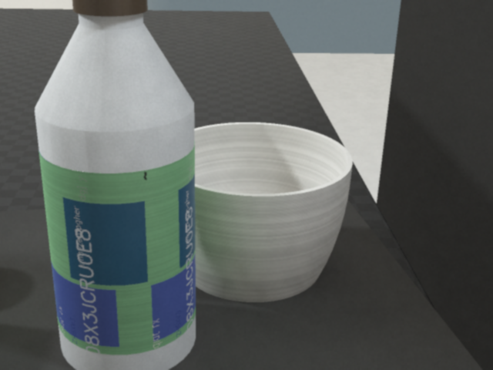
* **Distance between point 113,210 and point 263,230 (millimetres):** 91
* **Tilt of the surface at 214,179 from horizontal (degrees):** 81
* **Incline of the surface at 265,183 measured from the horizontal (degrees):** 79
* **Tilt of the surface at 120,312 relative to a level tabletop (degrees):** 90
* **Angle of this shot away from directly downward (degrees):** 65
